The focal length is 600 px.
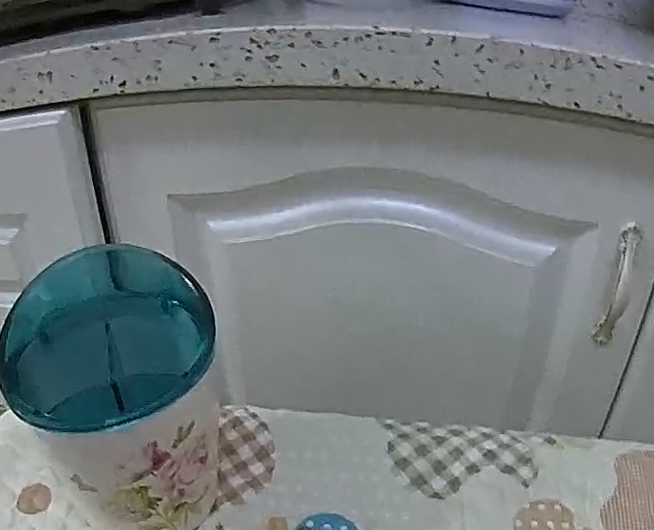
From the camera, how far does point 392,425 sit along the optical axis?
1.322ft

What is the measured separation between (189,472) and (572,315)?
318 mm

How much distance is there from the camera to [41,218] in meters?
0.456

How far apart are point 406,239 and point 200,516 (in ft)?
0.799

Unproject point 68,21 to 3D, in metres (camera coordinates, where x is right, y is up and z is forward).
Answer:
(-0.243, 0.249, 0.517)

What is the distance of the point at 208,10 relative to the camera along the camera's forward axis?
46.6 centimetres

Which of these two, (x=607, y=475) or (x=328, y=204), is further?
(x=328, y=204)

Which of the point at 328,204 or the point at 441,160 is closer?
the point at 441,160

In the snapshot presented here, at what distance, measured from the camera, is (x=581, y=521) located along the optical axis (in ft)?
1.074

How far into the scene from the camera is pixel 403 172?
420mm

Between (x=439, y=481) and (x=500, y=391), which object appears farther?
(x=500, y=391)

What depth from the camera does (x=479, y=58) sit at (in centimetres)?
35.1

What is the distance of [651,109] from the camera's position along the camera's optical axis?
343 mm

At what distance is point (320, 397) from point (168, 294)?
9.19 inches

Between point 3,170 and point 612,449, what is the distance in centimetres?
51.0

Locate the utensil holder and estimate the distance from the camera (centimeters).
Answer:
(140, 454), 26.8 centimeters

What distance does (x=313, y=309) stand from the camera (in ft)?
1.600

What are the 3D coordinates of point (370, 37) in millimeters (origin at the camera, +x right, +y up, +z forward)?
(26, 143, 356)
